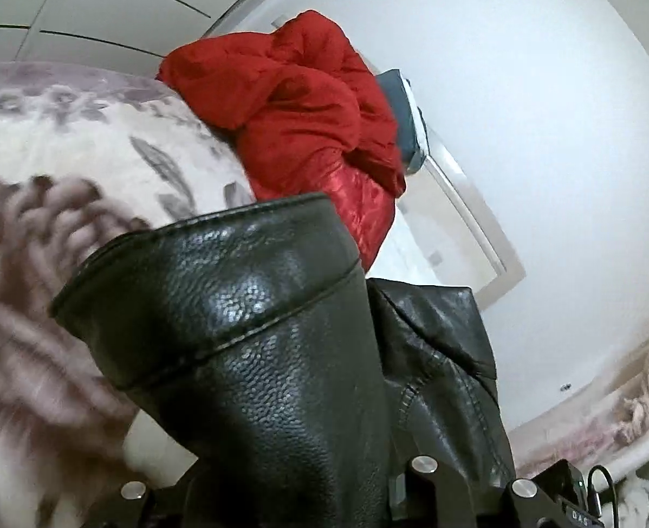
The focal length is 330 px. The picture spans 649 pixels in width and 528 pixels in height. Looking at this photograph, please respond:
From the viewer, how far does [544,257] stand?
1.359 m

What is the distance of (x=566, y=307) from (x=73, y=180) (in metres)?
1.897

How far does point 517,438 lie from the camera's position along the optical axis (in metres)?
1.255

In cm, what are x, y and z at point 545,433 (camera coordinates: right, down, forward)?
(101.9, 72.4, 112.5)

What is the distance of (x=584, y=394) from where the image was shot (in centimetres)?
119.8

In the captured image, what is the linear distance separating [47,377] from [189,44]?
1.032m

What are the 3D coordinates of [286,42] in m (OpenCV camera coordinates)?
(-0.116, -0.709, 0.882)

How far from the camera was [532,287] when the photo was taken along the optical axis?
4.658ft

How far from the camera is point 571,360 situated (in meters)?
1.389

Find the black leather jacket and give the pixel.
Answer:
(280, 357)

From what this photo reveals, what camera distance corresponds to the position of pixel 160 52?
129.2cm

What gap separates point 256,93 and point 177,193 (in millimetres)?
398

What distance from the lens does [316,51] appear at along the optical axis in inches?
36.39

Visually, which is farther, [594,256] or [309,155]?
[594,256]

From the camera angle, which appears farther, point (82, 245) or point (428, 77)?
point (428, 77)

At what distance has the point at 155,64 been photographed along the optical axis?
4.365 ft

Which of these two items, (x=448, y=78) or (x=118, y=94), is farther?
(x=448, y=78)

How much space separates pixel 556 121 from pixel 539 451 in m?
1.445

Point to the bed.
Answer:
(15, 249)

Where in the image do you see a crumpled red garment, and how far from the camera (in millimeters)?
(301, 125), 808 millimeters
